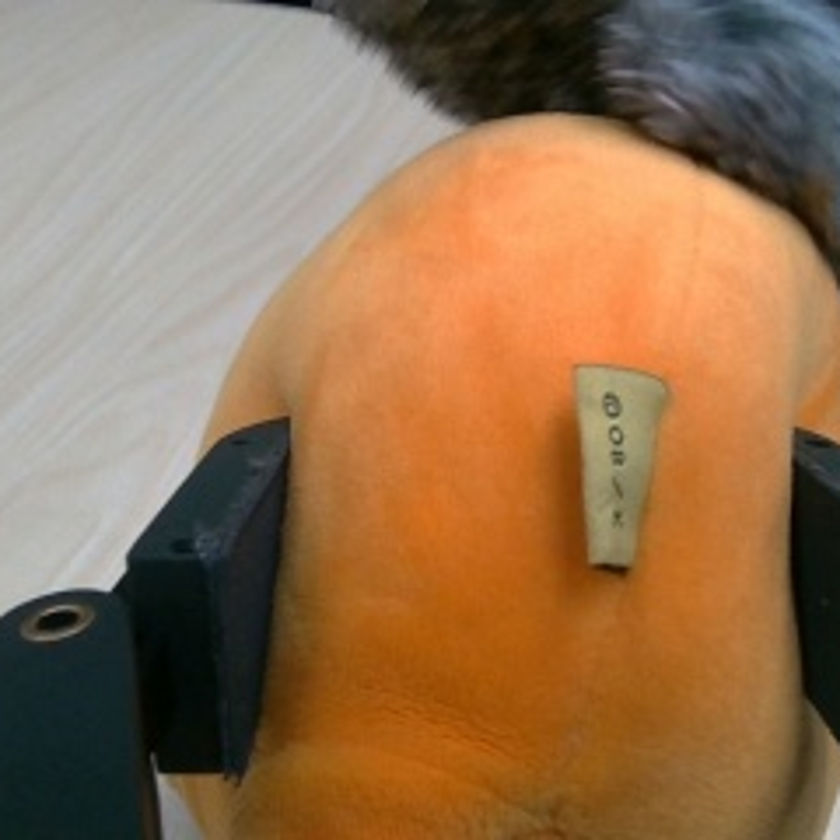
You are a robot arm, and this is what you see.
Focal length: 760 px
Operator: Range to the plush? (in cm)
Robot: 7.2 cm
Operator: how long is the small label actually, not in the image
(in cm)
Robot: 2.0 cm
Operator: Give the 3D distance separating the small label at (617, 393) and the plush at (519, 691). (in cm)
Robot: 3.0 cm
